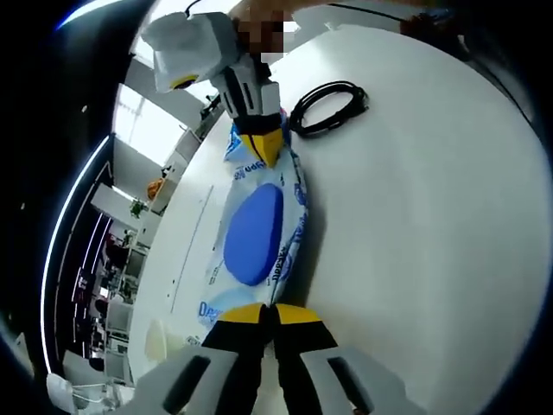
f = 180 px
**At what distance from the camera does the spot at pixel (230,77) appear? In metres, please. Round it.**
The camera is 0.15 m from the spot at pixel (230,77).

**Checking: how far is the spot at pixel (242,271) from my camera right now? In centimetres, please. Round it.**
Roughly 16 cm from the viewpoint.

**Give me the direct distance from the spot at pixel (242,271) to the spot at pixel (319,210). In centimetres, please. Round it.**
It comes to 9 cm.

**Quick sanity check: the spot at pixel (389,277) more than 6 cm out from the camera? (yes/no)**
Yes

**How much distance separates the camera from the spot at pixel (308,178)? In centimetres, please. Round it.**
That's 21 cm.

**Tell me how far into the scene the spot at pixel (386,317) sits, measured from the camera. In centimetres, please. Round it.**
Roughly 9 cm from the viewpoint.

